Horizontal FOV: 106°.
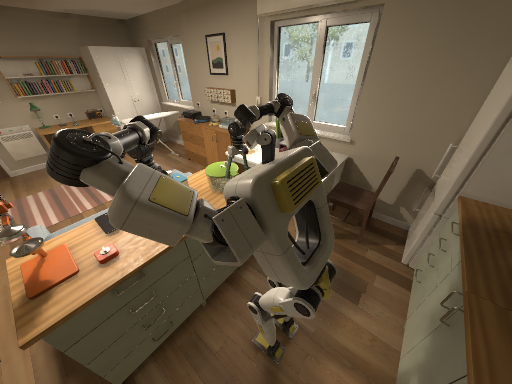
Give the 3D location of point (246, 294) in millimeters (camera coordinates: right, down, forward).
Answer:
(-85, 919, 1733)

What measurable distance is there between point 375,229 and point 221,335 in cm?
204.3

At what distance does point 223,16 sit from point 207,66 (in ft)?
2.462

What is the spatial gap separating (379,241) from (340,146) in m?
1.206

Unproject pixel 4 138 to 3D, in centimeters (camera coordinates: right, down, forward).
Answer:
(-436.9, -92.9, 335.9)

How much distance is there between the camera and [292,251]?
67.2 cm

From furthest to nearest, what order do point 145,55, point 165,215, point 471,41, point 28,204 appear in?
point 145,55
point 28,204
point 471,41
point 165,215

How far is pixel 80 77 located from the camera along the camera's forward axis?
3.874 meters

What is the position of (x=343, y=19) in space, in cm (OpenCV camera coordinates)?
(86.6, -170.6, 191.3)

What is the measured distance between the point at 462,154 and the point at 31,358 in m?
3.511

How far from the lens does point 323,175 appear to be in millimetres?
872

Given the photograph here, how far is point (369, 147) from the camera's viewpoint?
2.214 metres

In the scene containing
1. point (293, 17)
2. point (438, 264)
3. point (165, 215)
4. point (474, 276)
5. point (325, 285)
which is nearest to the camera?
point (165, 215)

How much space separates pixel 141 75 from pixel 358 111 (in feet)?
14.607

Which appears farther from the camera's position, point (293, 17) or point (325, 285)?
point (293, 17)

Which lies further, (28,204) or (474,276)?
(28,204)

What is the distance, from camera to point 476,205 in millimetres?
1303

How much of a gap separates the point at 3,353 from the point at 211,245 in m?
2.143

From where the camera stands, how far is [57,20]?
3.423m

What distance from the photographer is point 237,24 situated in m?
2.567

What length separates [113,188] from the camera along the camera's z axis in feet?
1.454

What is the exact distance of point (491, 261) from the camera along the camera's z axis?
0.946 metres

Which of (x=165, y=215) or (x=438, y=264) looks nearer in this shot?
(x=165, y=215)
